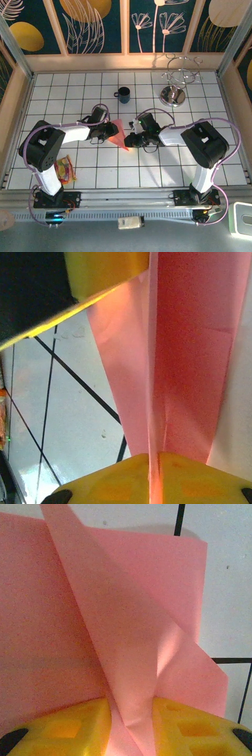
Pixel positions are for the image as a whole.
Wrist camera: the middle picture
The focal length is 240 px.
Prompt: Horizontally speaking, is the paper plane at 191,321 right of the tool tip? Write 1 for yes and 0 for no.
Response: 1

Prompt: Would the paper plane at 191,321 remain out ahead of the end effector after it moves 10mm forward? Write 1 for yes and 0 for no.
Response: 1

